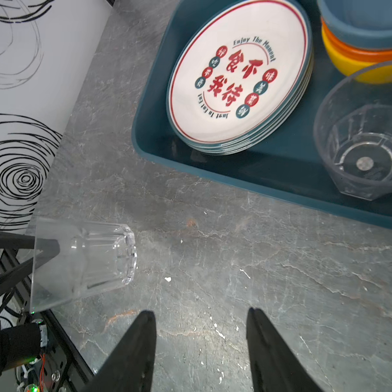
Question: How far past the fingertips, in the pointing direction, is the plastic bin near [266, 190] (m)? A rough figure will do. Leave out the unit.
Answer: 0.11

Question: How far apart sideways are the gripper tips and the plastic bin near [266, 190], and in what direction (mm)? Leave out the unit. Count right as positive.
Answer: 62

